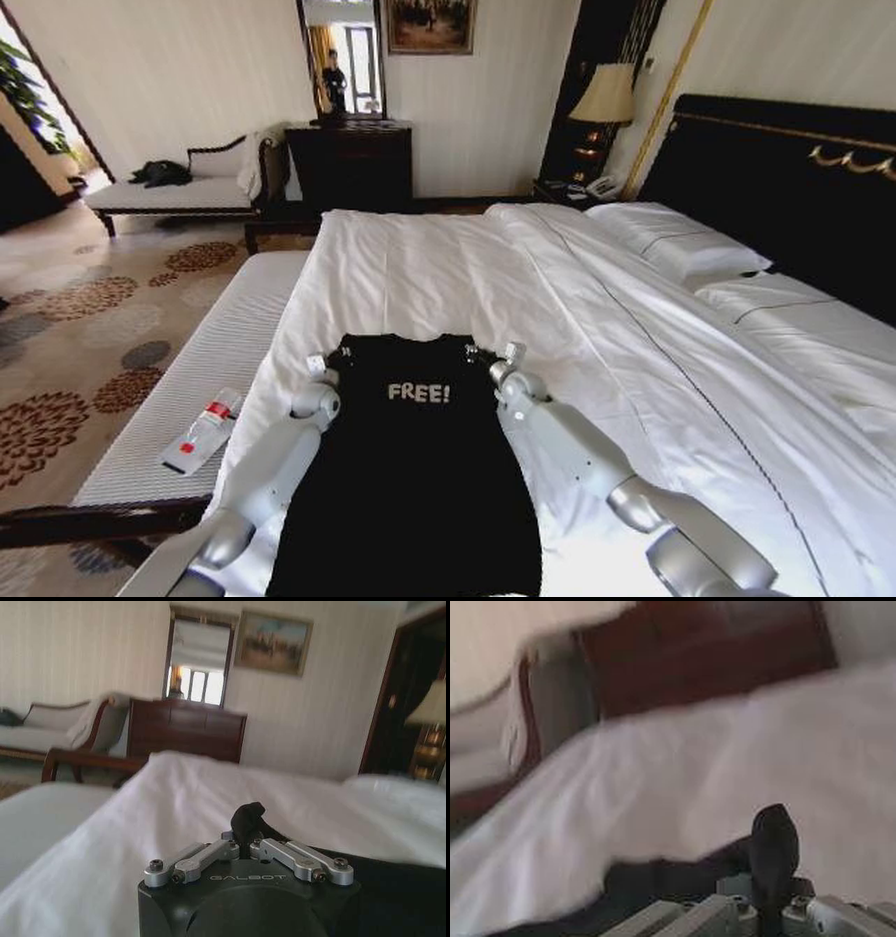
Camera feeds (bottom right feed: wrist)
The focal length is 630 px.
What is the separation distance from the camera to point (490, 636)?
11.980 ft

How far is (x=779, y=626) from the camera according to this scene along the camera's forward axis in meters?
2.756

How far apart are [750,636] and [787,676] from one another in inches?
9.54

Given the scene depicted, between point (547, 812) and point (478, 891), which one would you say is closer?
point (478, 891)

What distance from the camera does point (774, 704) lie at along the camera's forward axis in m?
1.169

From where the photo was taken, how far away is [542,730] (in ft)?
9.741

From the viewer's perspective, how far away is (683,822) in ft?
2.501

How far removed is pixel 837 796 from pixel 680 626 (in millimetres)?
2310

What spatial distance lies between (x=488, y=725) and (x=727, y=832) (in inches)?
127.63

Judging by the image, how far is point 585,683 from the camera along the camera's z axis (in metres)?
3.287

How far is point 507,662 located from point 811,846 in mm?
3338

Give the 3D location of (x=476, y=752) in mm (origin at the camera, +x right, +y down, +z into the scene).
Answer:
(-1081, -93, 3598)

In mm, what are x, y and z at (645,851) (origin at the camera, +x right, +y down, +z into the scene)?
(-29, 90, 707)

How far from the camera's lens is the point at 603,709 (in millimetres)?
3098

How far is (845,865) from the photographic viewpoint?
1.728 feet

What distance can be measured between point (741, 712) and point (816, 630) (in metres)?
1.672

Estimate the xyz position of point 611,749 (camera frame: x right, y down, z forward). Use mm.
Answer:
(-118, -39, 1249)

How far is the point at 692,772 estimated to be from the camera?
3.051 feet

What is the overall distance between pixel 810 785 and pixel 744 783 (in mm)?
108
